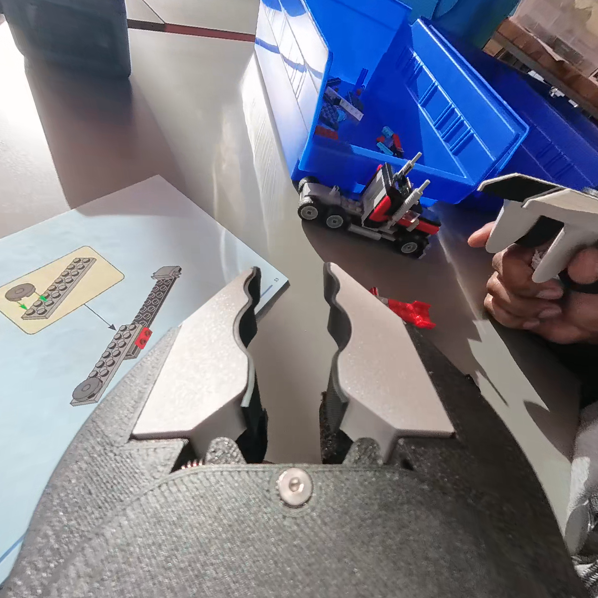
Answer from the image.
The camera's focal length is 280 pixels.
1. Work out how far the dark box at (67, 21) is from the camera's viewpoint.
Approximately 19.9 centimeters.
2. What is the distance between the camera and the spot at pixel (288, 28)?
Approximately 25.4 centimeters.
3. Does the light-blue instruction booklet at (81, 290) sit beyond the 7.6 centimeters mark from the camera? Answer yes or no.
Yes.
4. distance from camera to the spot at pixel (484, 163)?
Approximately 29.2 centimeters.
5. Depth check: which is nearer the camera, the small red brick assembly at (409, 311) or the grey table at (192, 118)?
The small red brick assembly.
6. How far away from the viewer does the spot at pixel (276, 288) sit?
Approximately 19.8 centimeters.
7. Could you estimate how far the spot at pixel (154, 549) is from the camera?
Approximately 4.3 centimeters.
